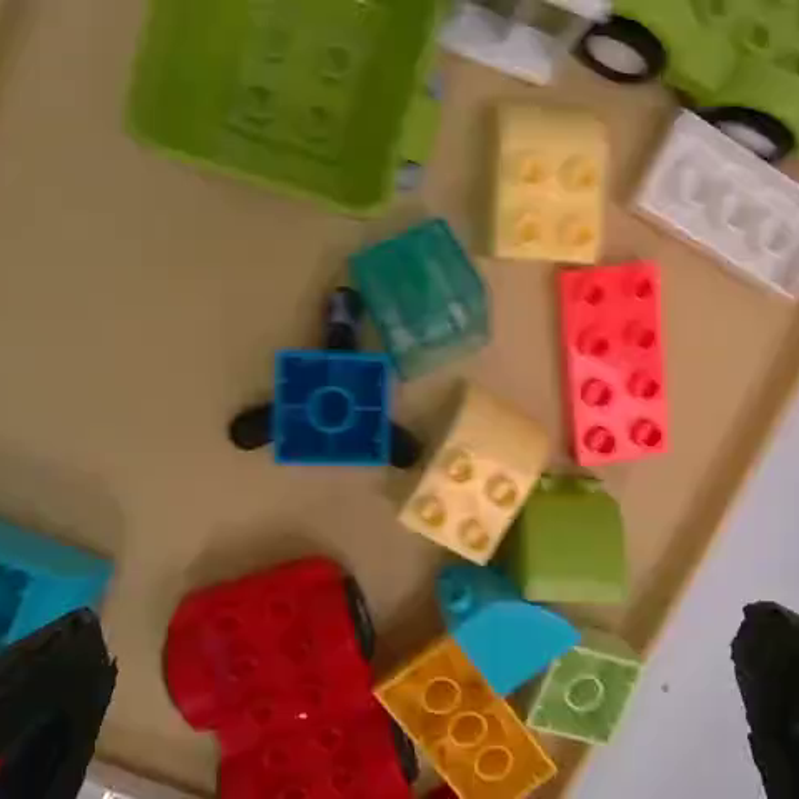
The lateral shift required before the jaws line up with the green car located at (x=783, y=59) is ten centimetres right.
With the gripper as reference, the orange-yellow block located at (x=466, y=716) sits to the right.
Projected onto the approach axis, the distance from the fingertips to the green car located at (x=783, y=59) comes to fourteen centimetres.
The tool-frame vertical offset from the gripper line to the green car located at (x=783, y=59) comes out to eight centimetres up.
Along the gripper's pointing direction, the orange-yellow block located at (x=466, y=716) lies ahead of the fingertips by eight centimetres.
